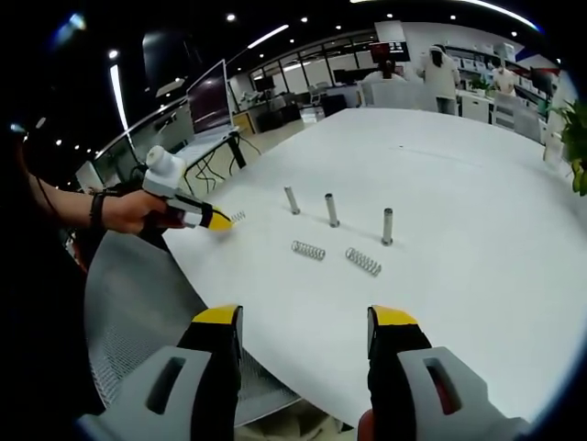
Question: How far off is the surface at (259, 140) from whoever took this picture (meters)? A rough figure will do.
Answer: It's about 4.16 m away.

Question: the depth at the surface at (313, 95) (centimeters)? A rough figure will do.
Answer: About 458 cm from the camera.

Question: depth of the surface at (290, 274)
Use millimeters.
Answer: 268 mm.

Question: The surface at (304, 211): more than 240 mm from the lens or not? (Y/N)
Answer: Y

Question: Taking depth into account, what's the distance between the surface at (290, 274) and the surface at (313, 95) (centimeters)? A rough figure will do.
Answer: My estimate is 570 cm.

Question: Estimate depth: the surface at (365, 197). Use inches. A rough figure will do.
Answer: About 14 in from the camera.

